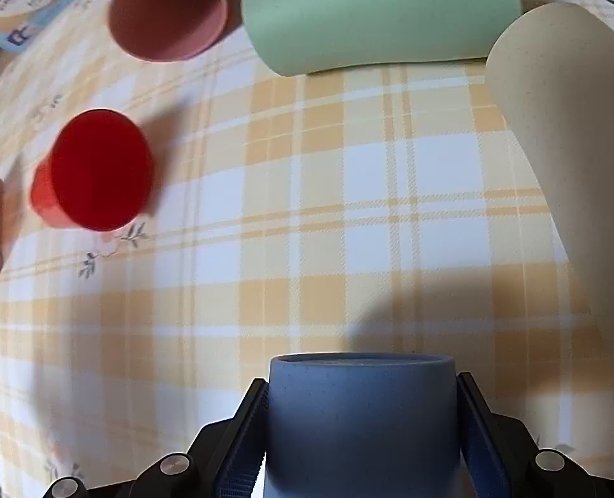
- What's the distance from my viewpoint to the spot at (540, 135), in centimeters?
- 9.8 cm.
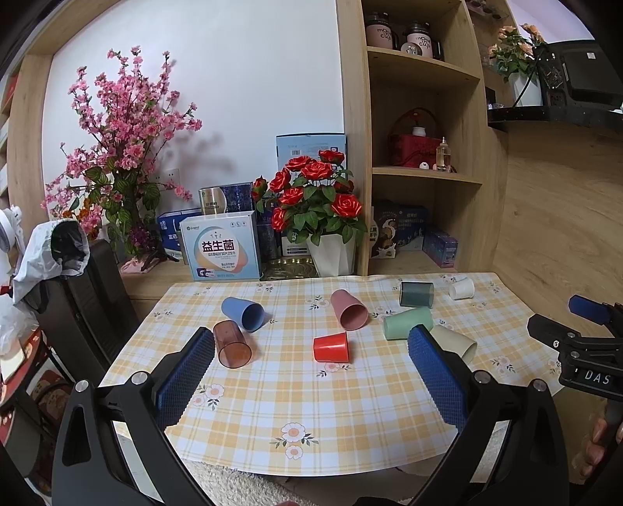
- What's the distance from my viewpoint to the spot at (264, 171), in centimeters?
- 98.6 cm.
